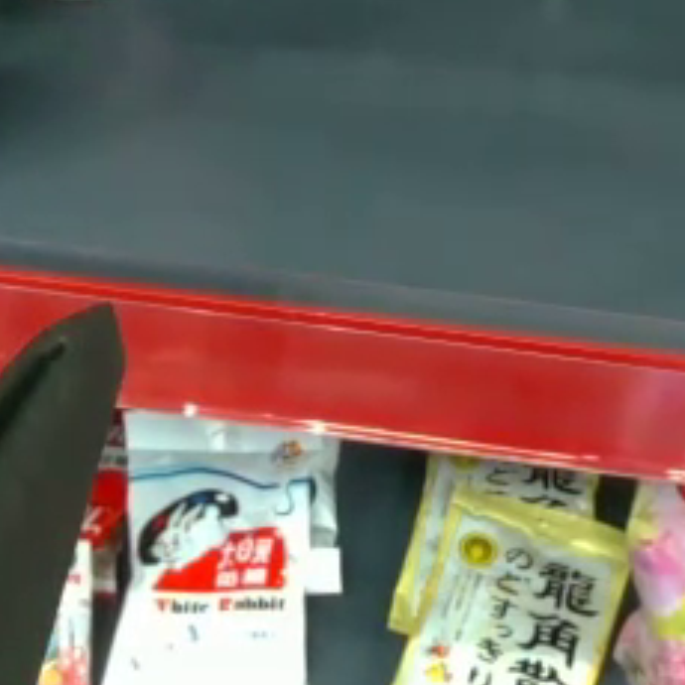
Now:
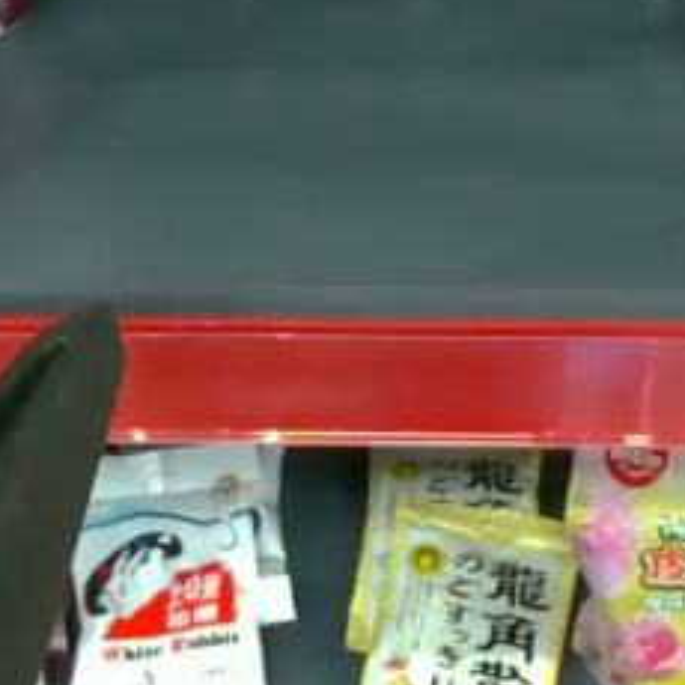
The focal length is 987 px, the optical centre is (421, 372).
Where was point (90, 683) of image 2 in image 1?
[135, 629]
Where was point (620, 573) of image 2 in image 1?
[676, 592]
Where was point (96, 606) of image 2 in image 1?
[149, 555]
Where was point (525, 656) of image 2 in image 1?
[566, 660]
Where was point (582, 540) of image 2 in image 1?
[640, 555]
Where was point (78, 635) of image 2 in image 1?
[128, 581]
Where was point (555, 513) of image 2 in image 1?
[613, 521]
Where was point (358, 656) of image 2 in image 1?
[400, 637]
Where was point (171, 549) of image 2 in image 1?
[227, 508]
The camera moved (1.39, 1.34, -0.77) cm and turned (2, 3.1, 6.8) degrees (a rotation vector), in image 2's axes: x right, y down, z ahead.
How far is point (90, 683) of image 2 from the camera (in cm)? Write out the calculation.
In image 1: (135, 629)
Lens distortion: small
Corrected for the turn = (135, 629) rotated by (-2, -3.1, -6.8) degrees = (109, 707)
Parallax in y = 707 - 683 = 24 px
Pixels from centre = 707 - 372 = 335 px
Depth = (focal length * move down - pixels from centre * move ahead) / parallax = (987 * 1.34 - 335 * (-0.77)) / 24 = (1322.58 - (-257.95)) / 24 = 1580.53 / 24 = 65.9 cm
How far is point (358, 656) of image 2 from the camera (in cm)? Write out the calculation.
In image 1: (400, 637)
Lens distortion: small
Corrected for the turn = (400, 637) rotated by (-2, -3.1, -6.8) degrees = (380, 679)
Parallax in y = 679 - 656 = 23 px
Pixels from centre = 679 - 372 = 307 px
Depth = (focal length * move down - pixels from centre * move ahead) / parallax = (987 * 1.34 - 307 * (-0.77)) / 23 = (1322.58 - (-236.39)) / 23 = 1558.97 / 23 = 67.8 cm
